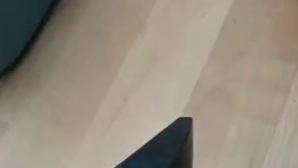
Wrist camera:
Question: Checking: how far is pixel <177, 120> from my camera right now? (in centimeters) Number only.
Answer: 10.5

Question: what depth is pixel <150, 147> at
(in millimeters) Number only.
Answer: 86

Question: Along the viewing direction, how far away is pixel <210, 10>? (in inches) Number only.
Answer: 8.3

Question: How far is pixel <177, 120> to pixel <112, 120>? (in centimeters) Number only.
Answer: 10.1

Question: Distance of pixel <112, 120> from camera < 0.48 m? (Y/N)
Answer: Y

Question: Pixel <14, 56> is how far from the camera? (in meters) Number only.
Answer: 0.232

